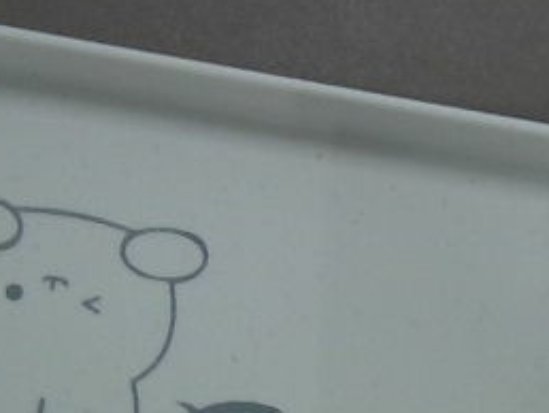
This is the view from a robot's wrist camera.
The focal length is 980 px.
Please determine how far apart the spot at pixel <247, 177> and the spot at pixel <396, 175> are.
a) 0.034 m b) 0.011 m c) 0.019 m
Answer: a) 0.034 m
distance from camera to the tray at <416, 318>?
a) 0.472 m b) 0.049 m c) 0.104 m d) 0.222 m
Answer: d) 0.222 m
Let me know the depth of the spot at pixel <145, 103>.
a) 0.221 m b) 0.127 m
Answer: a) 0.221 m
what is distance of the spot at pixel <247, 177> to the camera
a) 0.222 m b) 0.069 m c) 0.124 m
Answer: a) 0.222 m
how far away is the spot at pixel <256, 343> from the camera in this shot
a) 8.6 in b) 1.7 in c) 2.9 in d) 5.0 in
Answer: a) 8.6 in
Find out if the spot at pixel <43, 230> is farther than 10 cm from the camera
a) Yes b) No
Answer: a) Yes
